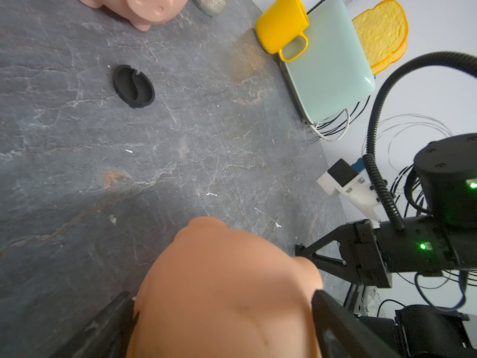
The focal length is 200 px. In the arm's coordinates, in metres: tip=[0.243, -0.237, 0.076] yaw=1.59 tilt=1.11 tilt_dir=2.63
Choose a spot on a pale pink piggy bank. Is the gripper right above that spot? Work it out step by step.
Pale pink piggy bank: at (146, 12)
Spot straight below the gripper: (221, 294)
Gap right in the picture: about -0.049 m
Gap up in the picture: about 0.189 m
Picture right, in the arm's axes = (cos(yaw), sin(yaw)) = (cos(1.59), sin(1.59)) = (-0.019, 1.000)
Picture up, in the arm's axes = (-sin(yaw), cos(yaw)) = (-1.000, -0.019)
Move = gap right * picture right + gap up * picture up = -0.049 * (-0.019, 1.000) + 0.189 * (-1.000, -0.019) = (-0.188, -0.053) m
New position = tip + move = (0.243, -0.237) + (-0.188, -0.053) = (0.055, -0.290) m
Length of the move = sqrt((-0.188)^2 + (-0.053)^2) = 0.195 m
Lined up (within 0.02 m)? 0.195 >= 0.02, so no
